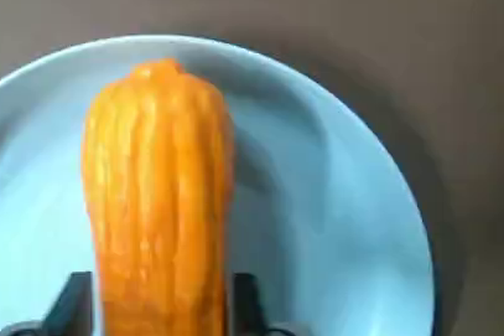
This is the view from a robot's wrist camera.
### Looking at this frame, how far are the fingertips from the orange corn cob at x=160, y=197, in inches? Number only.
2.0

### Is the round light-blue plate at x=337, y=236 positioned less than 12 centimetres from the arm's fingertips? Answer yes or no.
yes

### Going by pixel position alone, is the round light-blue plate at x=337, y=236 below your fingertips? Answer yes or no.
no

